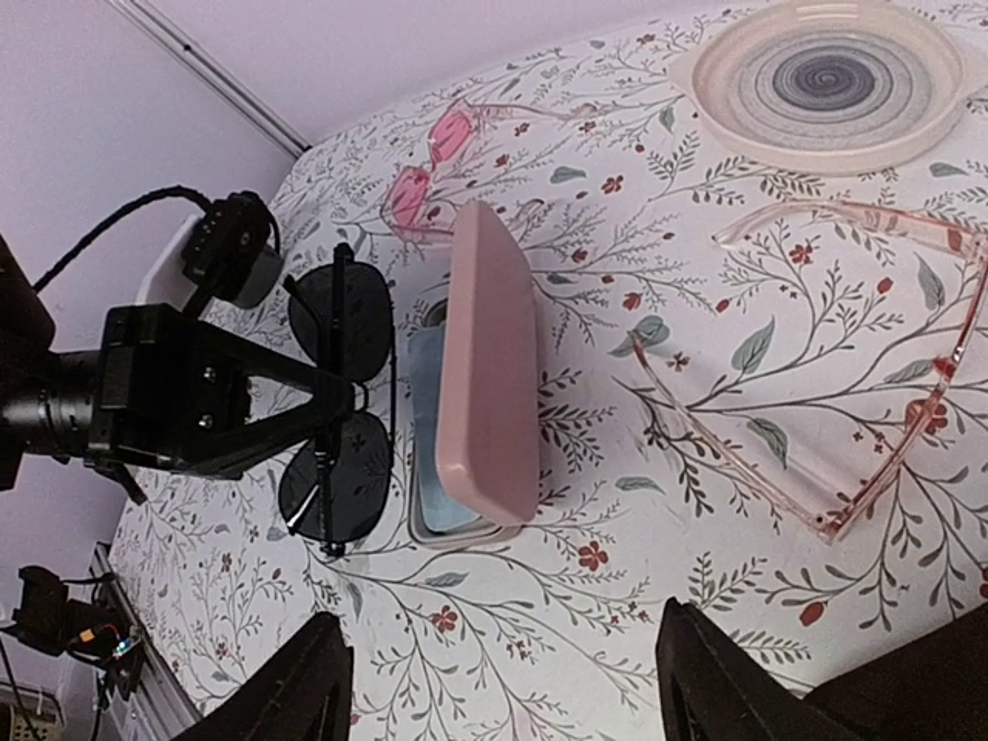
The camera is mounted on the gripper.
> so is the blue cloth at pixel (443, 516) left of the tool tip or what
Yep
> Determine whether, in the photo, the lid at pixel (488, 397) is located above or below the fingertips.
The lid at pixel (488, 397) appears above the fingertips in the photo.
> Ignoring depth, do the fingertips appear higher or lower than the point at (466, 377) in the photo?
In the photo, the fingertips appear lower than the point at (466, 377).
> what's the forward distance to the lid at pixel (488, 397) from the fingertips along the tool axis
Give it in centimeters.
12.8 cm forward.
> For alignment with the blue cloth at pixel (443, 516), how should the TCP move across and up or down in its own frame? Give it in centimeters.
Shift 2.9 cm left and 10.6 cm down.
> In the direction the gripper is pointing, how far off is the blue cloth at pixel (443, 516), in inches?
Estimated 6.2 in.
